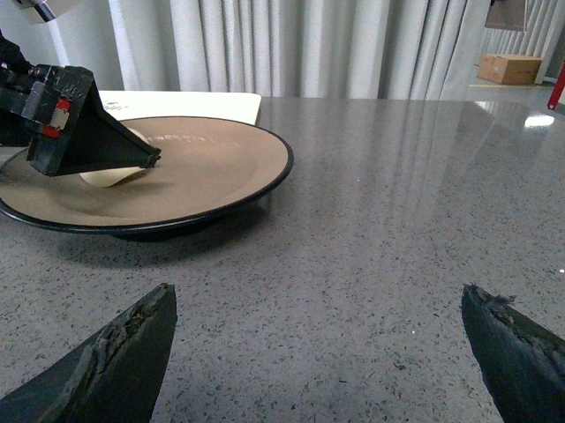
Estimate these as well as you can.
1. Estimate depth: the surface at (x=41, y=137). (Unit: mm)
225 mm.
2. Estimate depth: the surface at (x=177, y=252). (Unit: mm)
254 mm.
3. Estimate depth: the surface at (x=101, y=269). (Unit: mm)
237 mm.
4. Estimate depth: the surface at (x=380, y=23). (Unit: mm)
630 mm.
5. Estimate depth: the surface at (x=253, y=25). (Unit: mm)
639 mm.
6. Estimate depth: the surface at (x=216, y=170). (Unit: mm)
324 mm.
